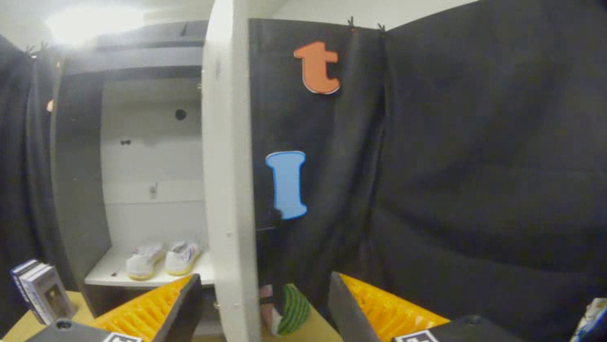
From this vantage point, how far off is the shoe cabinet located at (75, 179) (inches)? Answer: 18.6
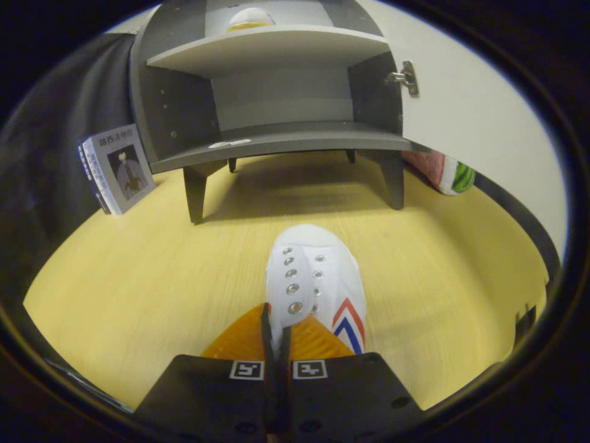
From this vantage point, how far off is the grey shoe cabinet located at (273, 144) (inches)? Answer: 8.9
